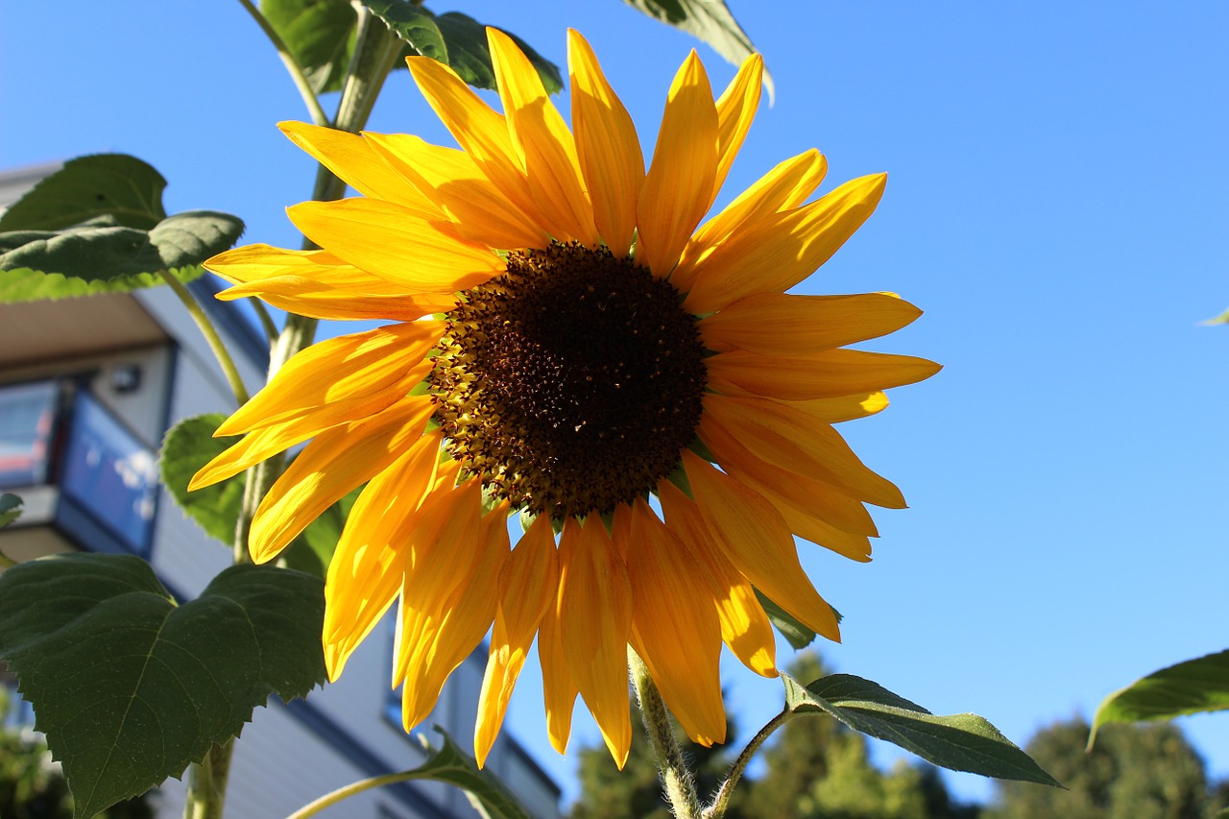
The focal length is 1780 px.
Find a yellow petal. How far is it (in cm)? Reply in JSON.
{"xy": [515, 626], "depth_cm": 48.6}
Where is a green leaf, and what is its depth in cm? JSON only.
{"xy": [916, 728], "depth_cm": 43.6}
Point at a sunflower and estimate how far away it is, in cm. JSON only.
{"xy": [566, 393], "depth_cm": 51.9}
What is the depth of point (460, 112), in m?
0.461
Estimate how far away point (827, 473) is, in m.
0.472
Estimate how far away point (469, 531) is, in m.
0.499
